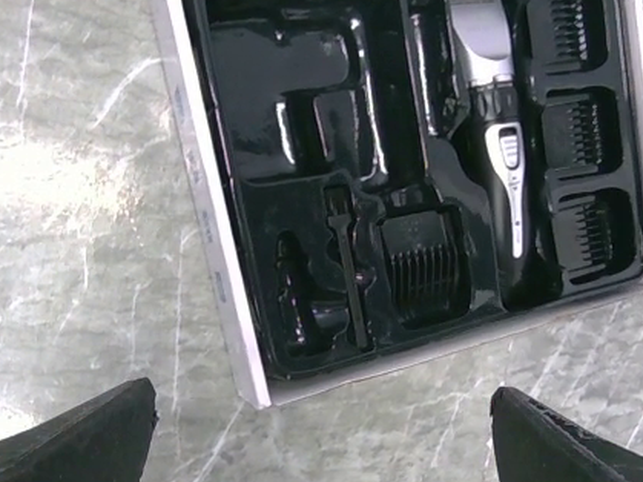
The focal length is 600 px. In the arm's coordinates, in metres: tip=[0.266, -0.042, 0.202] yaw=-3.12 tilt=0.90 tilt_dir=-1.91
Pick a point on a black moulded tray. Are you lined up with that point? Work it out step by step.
Black moulded tray: at (338, 94)
Going straight down, the gripper lands at: (192, 338)
Error right in the picture ≈ 0.075 m
Error up in the picture ≈ 0.134 m
Picture right, in the arm's axes = (cos(yaw), sin(yaw)) = (cos(-3.12), sin(-3.12)) = (-1.000, -0.022)
Picture up, in the arm's axes = (-sin(yaw), cos(yaw)) = (0.022, -1.000)
Move = error right · picture right + error up · picture up = 0.075 · (-1.000, -0.022) + 0.134 · (0.022, -1.000) = (-0.072, -0.136) m
Target = tip + move = (0.266, -0.042) + (-0.072, -0.136) = (0.194, -0.178) m
Length of the move = √((-0.072)² + (-0.136)²) = 0.154 m
Lined up (within 0.02 m)? 0.154 ≥ 0.02, so no
